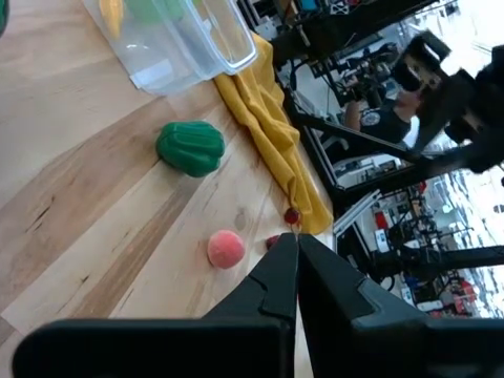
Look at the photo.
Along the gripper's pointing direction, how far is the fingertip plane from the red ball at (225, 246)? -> Around 17.1cm forward.
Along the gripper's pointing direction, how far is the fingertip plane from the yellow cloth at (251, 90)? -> Around 43.3cm forward.
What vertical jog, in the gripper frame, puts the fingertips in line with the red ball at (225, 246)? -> Move 9.2cm down.
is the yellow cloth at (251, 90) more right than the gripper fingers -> nope
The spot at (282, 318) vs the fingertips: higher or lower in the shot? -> In the shot, the spot at (282, 318) appears lower than the fingertips.
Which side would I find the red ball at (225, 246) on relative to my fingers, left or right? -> Left, I think.
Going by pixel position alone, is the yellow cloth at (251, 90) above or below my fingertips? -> The yellow cloth at (251, 90) appears above the fingertips in the image.
